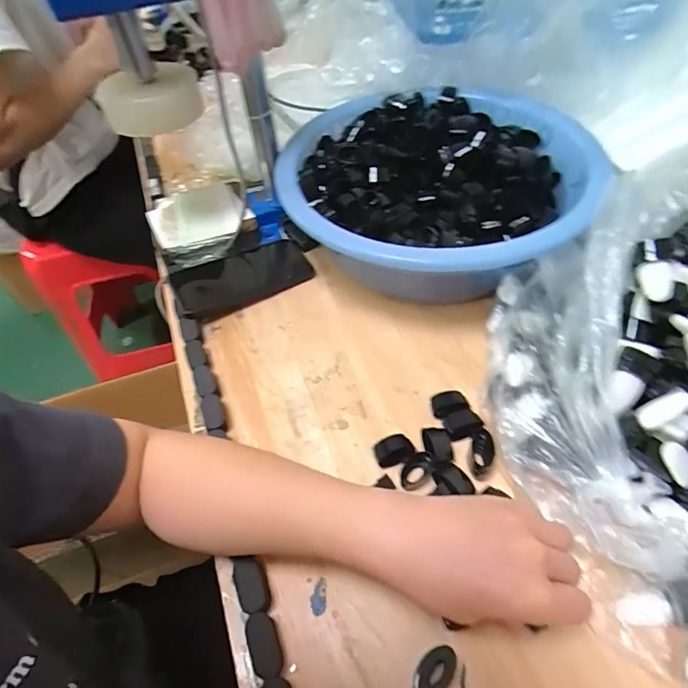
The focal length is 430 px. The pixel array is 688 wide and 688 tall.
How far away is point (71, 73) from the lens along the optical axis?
68.3cm

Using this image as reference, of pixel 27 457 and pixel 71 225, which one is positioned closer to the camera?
pixel 27 457

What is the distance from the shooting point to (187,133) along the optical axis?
0.68 m

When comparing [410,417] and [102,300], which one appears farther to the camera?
[102,300]

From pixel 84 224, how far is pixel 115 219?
8.0cm

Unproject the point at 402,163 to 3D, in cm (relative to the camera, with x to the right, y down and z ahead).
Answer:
(7.5, -23.2, 55.8)

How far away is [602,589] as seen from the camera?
294mm

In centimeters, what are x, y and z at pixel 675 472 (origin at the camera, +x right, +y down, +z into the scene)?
(22.3, 8.6, 29.2)

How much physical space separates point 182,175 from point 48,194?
23.9 cm

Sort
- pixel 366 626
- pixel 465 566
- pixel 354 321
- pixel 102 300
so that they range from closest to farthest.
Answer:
pixel 465 566 → pixel 366 626 → pixel 354 321 → pixel 102 300

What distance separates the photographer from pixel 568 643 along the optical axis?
0.923 ft

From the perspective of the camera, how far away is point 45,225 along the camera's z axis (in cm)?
86.9

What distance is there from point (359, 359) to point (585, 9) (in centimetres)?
47.9

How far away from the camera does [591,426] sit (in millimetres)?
313

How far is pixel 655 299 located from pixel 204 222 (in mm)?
482

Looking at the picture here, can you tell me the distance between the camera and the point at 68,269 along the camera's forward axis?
95.0 cm

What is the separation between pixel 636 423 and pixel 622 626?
133mm

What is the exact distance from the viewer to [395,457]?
37.0 centimetres

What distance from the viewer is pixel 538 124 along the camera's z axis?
21.60 inches

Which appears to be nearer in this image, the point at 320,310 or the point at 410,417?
the point at 410,417

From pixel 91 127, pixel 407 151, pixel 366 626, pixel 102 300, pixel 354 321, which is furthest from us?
pixel 102 300

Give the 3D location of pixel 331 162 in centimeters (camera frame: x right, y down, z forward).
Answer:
(-1.5, -21.9, 52.6)

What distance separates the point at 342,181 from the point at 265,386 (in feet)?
0.79
